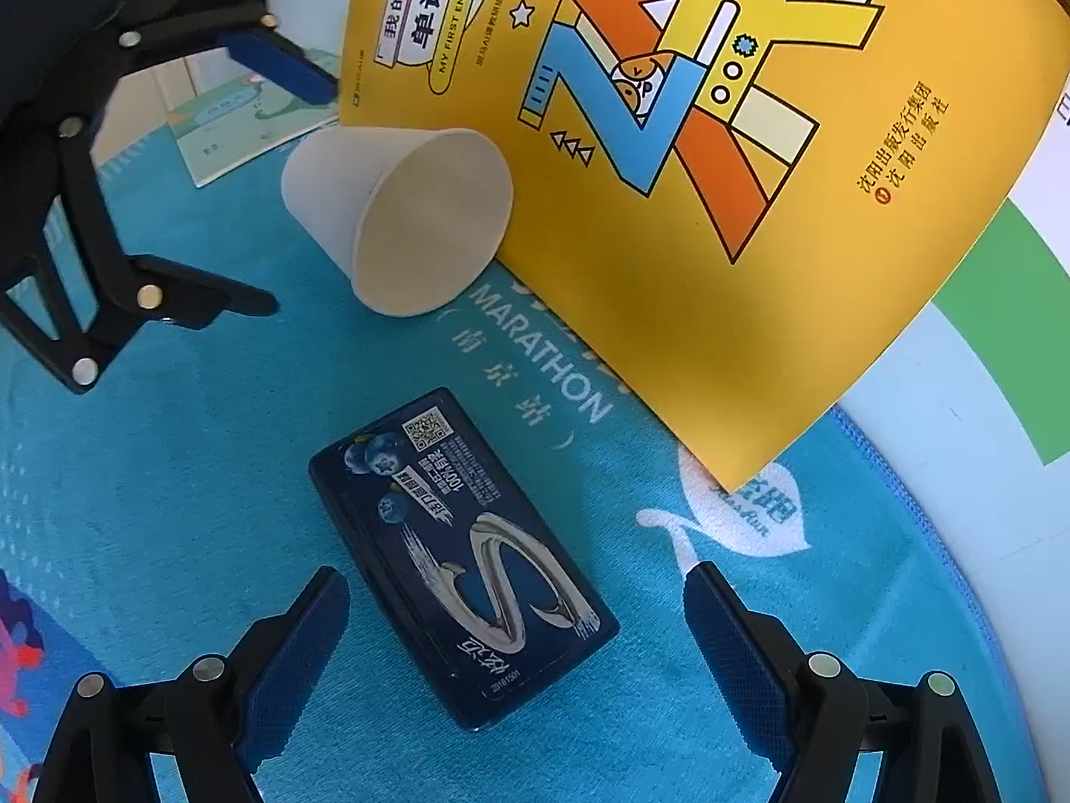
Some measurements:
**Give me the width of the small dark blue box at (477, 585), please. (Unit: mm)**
Maybe 49 mm.

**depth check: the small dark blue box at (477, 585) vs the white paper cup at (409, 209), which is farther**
I think the white paper cup.

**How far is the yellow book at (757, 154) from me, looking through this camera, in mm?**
94 mm.

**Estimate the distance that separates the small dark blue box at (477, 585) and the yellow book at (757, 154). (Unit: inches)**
About 5.4 in, straight-line.

